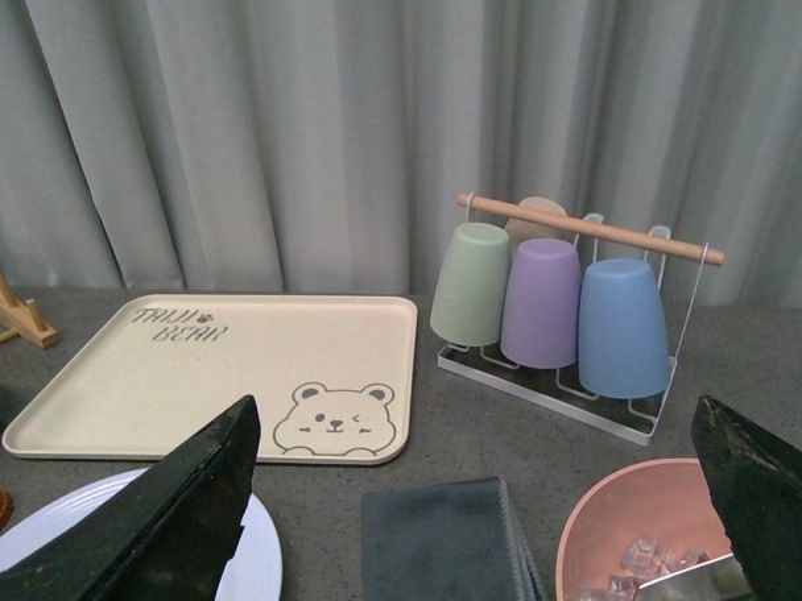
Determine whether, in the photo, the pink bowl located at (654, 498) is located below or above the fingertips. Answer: below
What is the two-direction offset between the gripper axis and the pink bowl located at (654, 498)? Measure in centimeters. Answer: right: 14.4 cm; down: 22.0 cm
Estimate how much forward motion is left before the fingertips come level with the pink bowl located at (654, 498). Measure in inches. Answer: 6.0 in
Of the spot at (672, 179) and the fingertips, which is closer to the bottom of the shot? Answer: the fingertips
